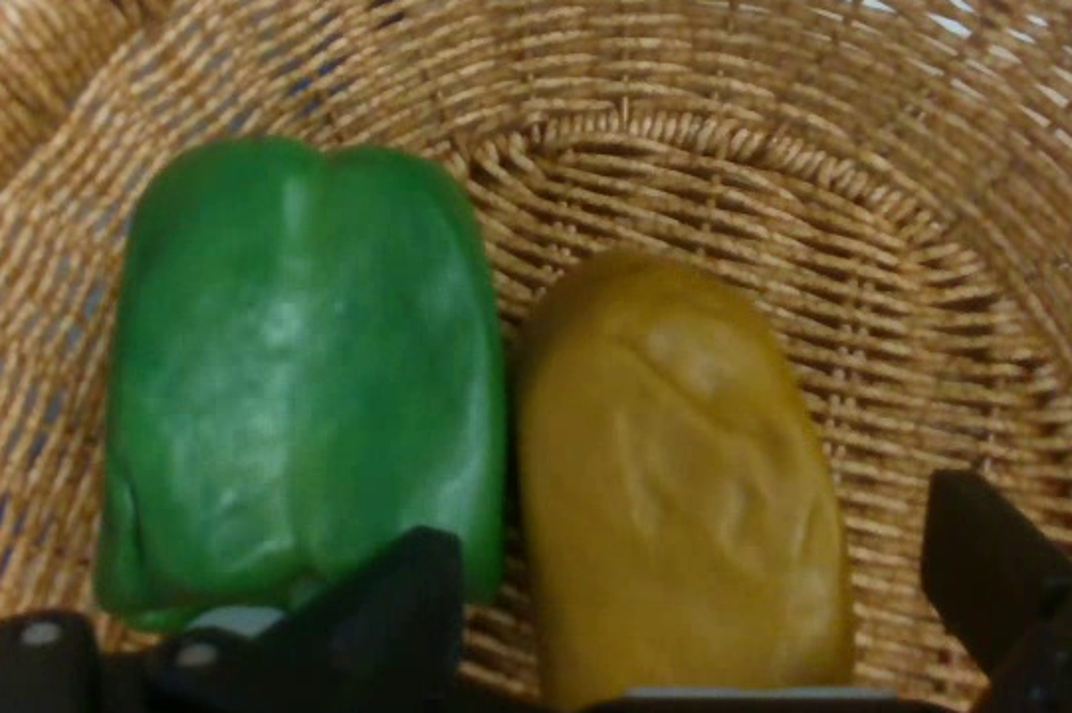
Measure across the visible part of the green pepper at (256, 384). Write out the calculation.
Real size ≈ 5.4 cm
Edges: (109, 384), (502, 384)
Apparent size = 502 - 109 = 393 px
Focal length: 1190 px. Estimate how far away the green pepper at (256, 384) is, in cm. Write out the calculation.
Distance from the camera = focal length × real size / apparent size = 1190 × 5.4 / 393 = 16.4 cm
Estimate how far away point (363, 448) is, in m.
0.166
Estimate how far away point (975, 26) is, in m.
0.200
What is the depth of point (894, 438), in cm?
21.3
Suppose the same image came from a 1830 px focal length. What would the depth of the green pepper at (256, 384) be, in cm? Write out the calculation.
Distance from the camera = focal length × real size / apparent size = 1830 × 5.4 / 393 = 25.1 cm
